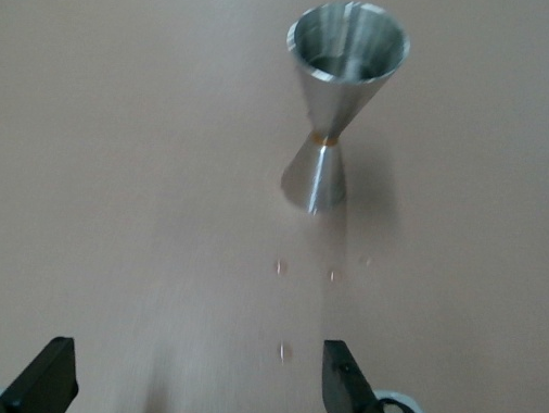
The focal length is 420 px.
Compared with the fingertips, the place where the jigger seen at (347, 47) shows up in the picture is higher.
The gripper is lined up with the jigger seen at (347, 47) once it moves 2.6 inches to the right and 4.9 inches up.
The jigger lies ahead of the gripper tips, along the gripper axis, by 1.8 inches.
